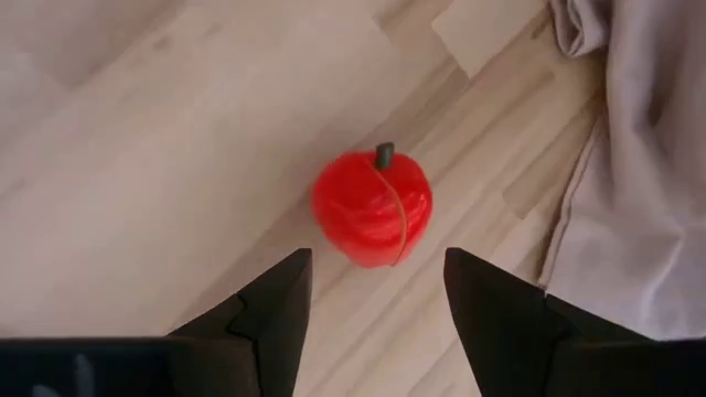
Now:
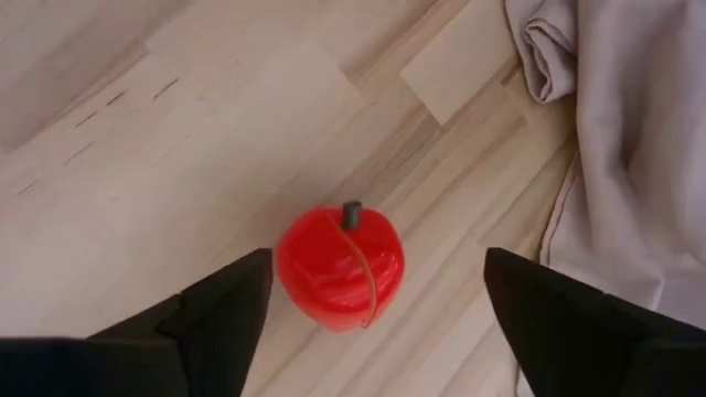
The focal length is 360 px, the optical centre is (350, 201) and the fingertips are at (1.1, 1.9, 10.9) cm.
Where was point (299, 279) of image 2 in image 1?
[335, 216]
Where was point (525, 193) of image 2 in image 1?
[550, 147]
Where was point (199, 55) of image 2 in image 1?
[238, 5]
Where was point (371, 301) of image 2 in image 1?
[401, 236]
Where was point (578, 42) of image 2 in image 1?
out of view
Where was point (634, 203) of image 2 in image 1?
[661, 161]
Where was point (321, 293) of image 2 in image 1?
[356, 227]
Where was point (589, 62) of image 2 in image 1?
[624, 14]
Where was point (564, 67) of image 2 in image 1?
[597, 21]
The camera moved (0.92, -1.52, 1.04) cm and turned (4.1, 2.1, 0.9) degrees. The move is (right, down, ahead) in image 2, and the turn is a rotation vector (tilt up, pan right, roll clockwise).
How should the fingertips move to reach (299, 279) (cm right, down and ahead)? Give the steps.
Same point in image 1: (335, 216)
Lens distortion: small
Corrected for the turn = (335, 216) rotated by (-4.1, -2.1, -0.9) degrees = (322, 242)
Parallax in y = 242 − 279 = -37 px
Pixels from centre = 242 − 201 = 41 px
Depth = (focal length × move down − pixels from centre × move ahead) / parallax = (360 × (-1.52) − 41 × 1.04) / (-37) = (-547.2 − 42.64) / (-37) = -589.84 / (-37) = 15.9 cm
Right of the camera = (x − centre x) × depth / focal length = (299 − 350) × 15.9 / 360 = -2.3 cm
Down from the camera = (y − centre y) × depth / focal length = (279 − 201) × 15.9 / 360 = 3.4 cm
Offset = (right, down, depth) − fingertips = (-2.3, 3.4, 15.9) − (1.1, 1.9, 10.9) = (-3.4, 1.5, 5.0) cm
If I closed now, would that point be between the fingertips? no
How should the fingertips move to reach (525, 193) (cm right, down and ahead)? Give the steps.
Same point in image 1: (550, 147)
Lens distortion: small
Corrected for the turn = (550, 147) rotated by (-4.1, -2.1, -0.9) degrees = (531, 171)
Parallax in y = 171 − 193 = -22 px
Pixels from centre = 171 − 201 = -30 px
Depth = (focal length × move down − pixels from centre × move ahead) / parallax = (360 × (-1.52) − (-30) × 1.04) / (-22) = (-547.2 − (-31.2)) / (-22) = -516 / (-22) = 23.5 cm
Right of the camera = (x − centre x) × depth / focal length = (525 − 350) × 23.5 / 360 = 11.4 cm
Down from the camera = (y − centre y) × depth / focal length = (193 − 201) × 23.5 / 360 = -0.5 cm
Offset = (right, down, depth) − fingertips = (11.4, -0.5, 23.5) − (1.1, 1.9, 10.9) = (10.3, -2.4, 12.6) cm
If I closed now, would that point be between the fingertips? no
